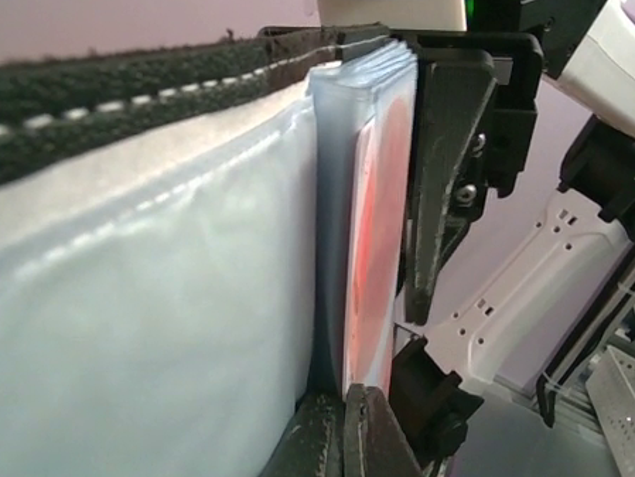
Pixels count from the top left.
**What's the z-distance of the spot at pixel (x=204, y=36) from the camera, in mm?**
745 millimeters

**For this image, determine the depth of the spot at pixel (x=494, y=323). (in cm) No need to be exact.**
48 centimeters

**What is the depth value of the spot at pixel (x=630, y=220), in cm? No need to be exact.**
44 centimeters

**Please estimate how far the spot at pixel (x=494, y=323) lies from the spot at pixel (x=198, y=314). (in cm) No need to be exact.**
45 centimeters

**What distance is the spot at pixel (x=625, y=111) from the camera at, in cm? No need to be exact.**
36 centimeters

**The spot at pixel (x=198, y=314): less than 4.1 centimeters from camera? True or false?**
false

